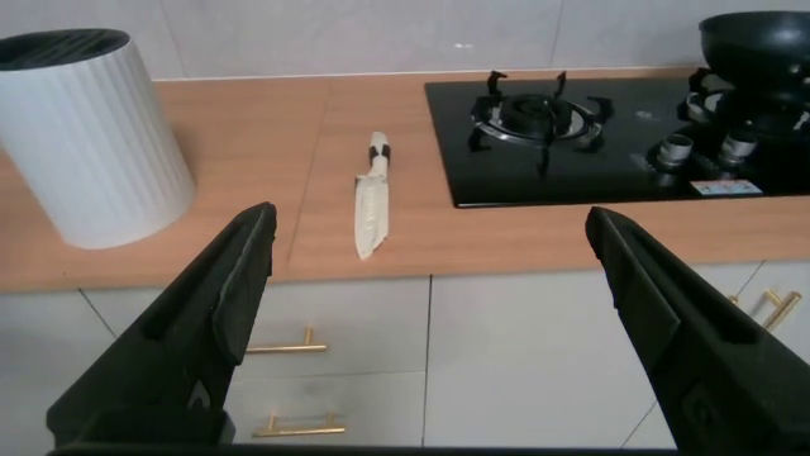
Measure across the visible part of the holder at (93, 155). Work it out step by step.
Physical size ≈ 22.9 cm
Edge pixels: (42, 31), (129, 242)
Apparent size = √((129 − 42)² + (242 − 31)²) = 228 px
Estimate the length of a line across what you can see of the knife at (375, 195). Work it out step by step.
Physical size ≈ 4.3 cm
Edge pixels: (354, 195), (389, 196)
Apparent size = √((389 − 354)² + (196 − 195)²) = 35 px
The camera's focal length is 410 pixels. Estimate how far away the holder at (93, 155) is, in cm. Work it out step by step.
Distance from the camera = focal length × physical size ÷ apparent size = 410 × 22.9 ÷ 228 = 41.2 cm
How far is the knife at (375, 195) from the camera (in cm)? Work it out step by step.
Distance from the camera = focal length × physical size ÷ apparent size = 410 × 4.3 ÷ 35 = 50.4 cm
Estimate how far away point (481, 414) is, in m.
0.740
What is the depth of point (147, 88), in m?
0.433
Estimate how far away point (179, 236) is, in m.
0.472
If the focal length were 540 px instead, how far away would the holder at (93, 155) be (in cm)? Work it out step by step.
Distance from the camera = focal length × physical size ÷ apparent size = 540 × 22.9 ÷ 228 = 54.2 cm
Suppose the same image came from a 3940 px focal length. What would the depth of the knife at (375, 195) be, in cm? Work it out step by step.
Distance from the camera = focal length × physical size ÷ apparent size = 3940 × 4.3 ÷ 35 = 484.1 cm
